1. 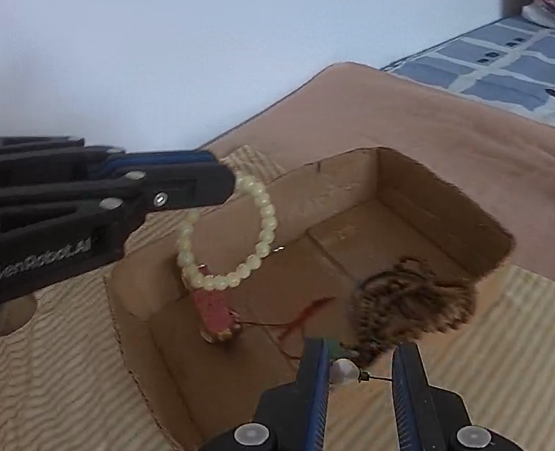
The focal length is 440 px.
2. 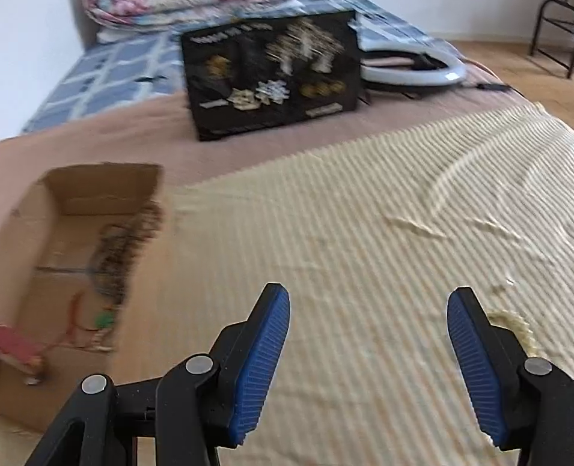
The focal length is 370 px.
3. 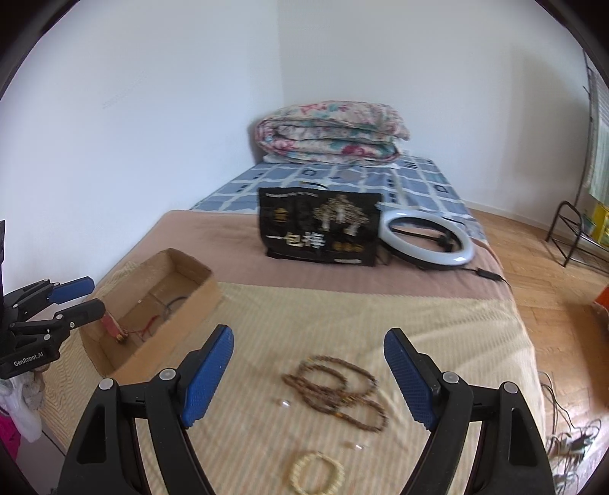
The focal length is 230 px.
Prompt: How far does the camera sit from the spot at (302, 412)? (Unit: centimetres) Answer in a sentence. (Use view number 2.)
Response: It's roughly 23.0cm from the lens.

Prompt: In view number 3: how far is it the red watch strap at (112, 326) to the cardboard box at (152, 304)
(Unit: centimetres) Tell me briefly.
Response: Approximately 10.5cm.

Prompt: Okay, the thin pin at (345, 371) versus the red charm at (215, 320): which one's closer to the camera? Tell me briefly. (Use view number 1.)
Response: Looks like the thin pin.

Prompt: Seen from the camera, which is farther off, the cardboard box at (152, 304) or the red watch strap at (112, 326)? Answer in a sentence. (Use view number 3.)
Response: The more distant is the cardboard box.

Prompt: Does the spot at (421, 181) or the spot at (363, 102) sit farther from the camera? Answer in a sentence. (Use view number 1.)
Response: It's the spot at (363, 102).

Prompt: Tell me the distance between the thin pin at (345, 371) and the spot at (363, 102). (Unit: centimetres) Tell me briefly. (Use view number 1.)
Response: 50.9cm or so.

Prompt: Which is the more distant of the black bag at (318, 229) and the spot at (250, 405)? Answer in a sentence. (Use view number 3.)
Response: The black bag at (318, 229) is more distant.

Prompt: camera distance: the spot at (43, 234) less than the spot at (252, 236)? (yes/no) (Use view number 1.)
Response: yes

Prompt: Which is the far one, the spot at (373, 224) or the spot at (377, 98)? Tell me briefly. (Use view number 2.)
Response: The spot at (377, 98), I'd say.

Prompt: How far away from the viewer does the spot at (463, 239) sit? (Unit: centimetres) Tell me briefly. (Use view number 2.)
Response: Roughly 31.6cm.

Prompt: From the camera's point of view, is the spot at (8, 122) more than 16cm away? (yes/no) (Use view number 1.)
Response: yes

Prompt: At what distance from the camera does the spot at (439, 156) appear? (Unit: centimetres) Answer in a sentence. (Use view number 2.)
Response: I'd say 40.2cm.

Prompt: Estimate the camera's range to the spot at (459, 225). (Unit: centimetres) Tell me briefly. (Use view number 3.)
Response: Close to 58.8cm.

